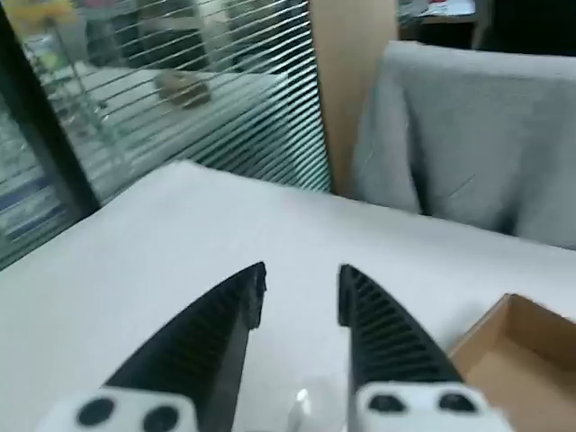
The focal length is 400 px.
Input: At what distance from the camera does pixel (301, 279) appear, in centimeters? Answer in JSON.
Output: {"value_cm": 46.1}
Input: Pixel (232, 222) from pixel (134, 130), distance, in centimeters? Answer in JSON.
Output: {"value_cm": 26.8}
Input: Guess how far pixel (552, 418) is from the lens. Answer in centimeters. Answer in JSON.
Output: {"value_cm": 30.4}
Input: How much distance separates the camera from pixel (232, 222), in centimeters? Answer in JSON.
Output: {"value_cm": 56.0}
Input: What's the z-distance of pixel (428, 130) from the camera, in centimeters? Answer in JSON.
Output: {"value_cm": 46.1}
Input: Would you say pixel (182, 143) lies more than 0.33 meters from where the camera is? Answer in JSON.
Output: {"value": true}
